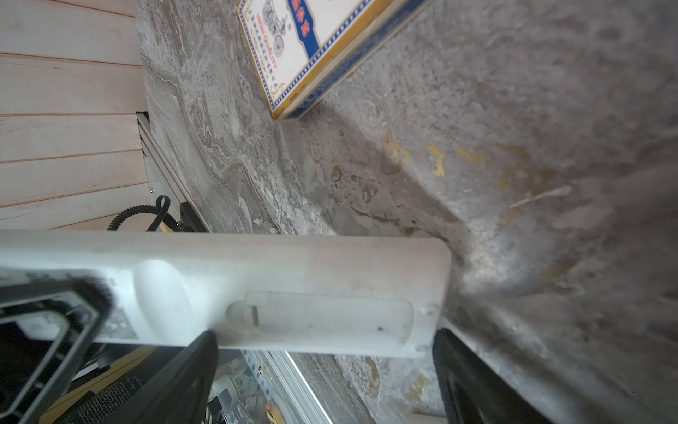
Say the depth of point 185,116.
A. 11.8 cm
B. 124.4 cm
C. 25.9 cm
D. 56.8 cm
C.
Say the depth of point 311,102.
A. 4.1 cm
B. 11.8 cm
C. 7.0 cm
B.
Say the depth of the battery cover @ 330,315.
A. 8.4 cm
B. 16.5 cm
A.
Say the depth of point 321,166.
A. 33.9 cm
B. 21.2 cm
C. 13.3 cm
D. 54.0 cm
C.
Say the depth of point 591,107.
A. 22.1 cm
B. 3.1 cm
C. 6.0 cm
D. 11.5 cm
C.
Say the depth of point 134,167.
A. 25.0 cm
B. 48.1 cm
B.
